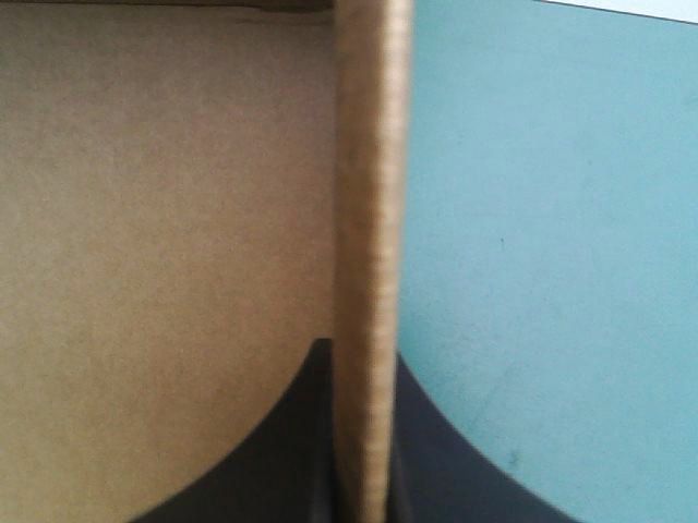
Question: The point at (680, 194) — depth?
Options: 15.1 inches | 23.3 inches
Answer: 15.1 inches

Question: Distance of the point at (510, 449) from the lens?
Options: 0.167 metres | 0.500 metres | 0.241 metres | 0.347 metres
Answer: 0.347 metres

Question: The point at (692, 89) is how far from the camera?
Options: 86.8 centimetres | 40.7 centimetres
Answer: 40.7 centimetres

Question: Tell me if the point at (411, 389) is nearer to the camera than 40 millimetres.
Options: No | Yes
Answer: No

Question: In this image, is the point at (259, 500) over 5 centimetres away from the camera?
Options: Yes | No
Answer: Yes

